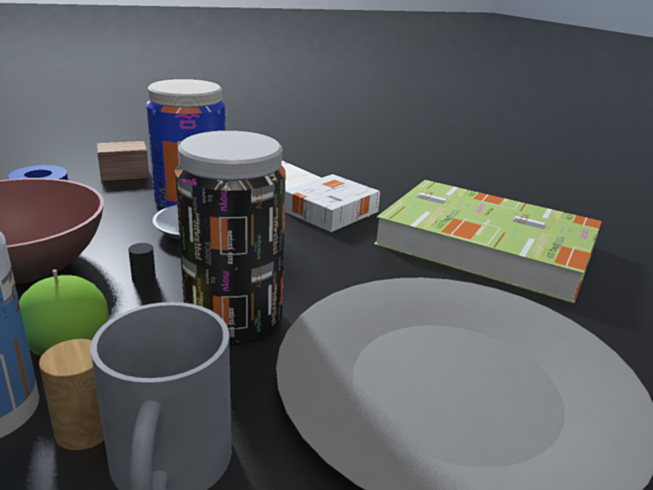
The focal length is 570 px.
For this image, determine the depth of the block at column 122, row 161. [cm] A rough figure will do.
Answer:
75 cm.
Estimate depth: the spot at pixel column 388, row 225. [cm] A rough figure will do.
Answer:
62 cm.
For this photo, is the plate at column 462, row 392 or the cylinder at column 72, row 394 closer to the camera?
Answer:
The cylinder.
